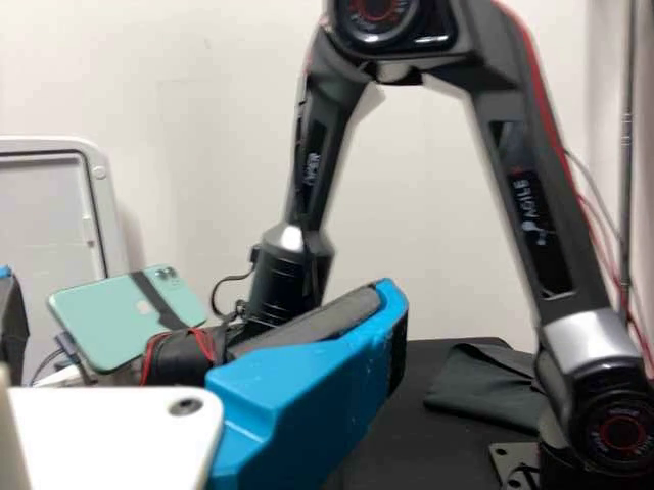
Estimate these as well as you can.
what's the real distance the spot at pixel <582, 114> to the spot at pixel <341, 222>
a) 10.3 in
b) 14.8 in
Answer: b) 14.8 in
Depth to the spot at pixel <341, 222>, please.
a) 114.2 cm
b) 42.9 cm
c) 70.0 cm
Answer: c) 70.0 cm
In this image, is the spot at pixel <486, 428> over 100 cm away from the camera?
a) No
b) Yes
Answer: a) No
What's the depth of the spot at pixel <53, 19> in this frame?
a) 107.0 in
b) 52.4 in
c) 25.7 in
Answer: c) 25.7 in
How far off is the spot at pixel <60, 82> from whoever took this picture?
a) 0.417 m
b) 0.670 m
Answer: b) 0.670 m
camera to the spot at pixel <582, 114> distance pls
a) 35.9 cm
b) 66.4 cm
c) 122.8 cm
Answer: b) 66.4 cm
